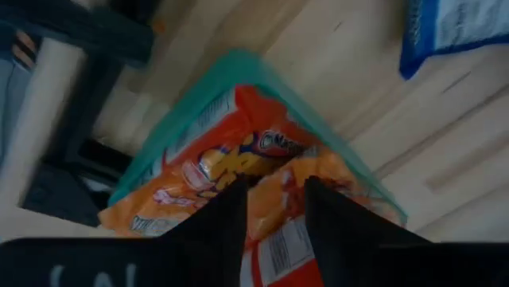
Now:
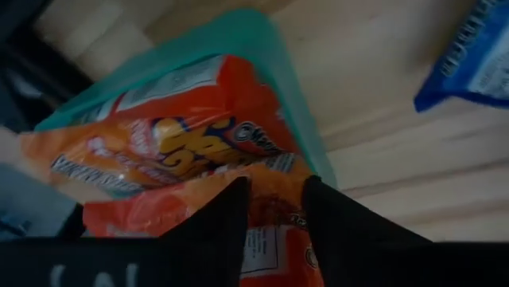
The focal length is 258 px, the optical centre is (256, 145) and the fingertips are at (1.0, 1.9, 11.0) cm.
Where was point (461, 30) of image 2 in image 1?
[411, 9]
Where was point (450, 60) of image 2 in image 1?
[411, 31]
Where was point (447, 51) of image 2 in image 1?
[408, 27]
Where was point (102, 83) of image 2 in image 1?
[141, 153]
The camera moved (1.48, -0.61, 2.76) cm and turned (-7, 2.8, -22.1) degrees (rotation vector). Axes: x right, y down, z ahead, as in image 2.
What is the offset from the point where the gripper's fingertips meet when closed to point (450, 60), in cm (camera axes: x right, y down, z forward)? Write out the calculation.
Match in image 1: (411, 31)
Lens distortion: small, but the shift is too small to rely on once the turn is undone
Estimated depth ≈ 11.6 cm
Right of the camera ≈ 8.9 cm
Down from the camera ≈ -3.9 cm
From the fingertips = (right, down, depth) − fingertips = (8.9, -3.9, 11.6) − (1.0, 1.9, 11.0) = (7.9, -5.8, 0.6) cm
Between the fingers? no
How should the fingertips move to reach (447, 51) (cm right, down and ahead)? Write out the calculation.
Match in image 1: (408, 27)
Lens distortion: small, but the shift is too small to rely on once the turn is undone
Estimated depth ≈ 11.8 cm
Right of the camera ≈ 8.9 cm
Down from the camera ≈ -4.4 cm
From the fingertips = (right, down, depth) − fingertips = (8.9, -4.4, 11.8) − (1.0, 1.9, 11.0) = (7.9, -6.3, 0.8) cm
Between the fingers? no
